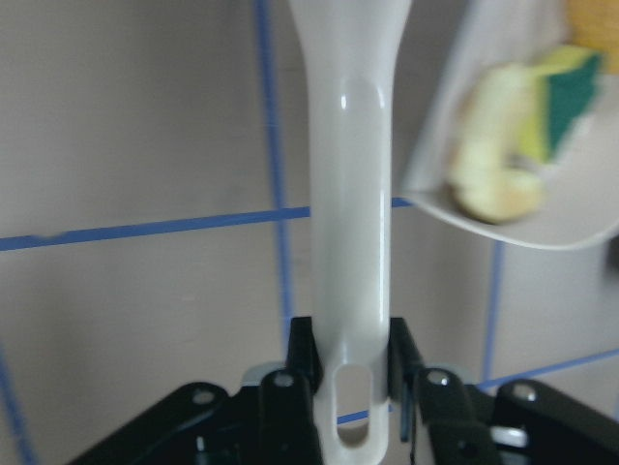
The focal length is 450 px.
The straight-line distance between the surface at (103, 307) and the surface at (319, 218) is 30.7 cm.
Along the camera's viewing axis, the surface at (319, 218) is 13.4 cm out.
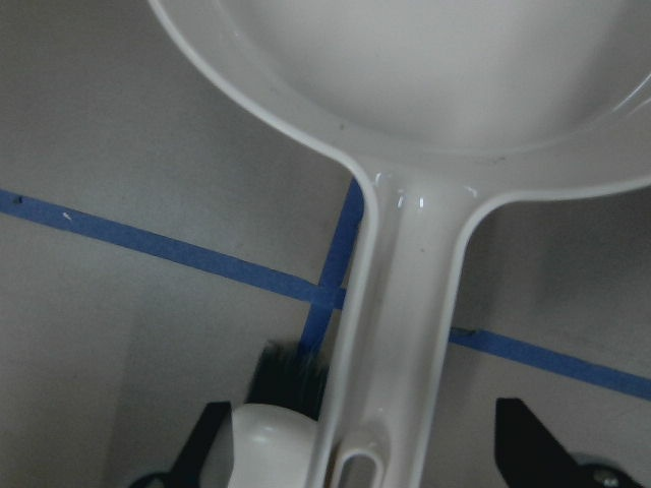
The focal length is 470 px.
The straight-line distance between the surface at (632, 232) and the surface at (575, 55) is 7.9 cm.
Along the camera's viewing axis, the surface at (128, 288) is 21.0 cm out.
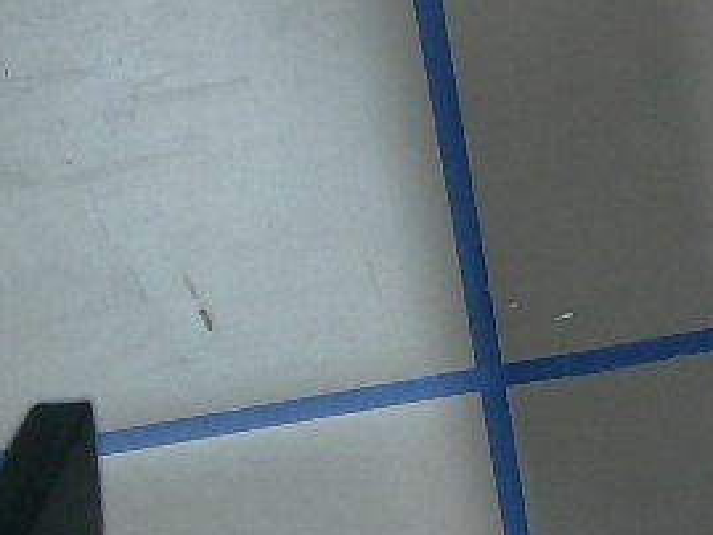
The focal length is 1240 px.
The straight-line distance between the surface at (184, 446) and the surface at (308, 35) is 17.1 cm.
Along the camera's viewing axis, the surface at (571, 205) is 45.4 cm out.
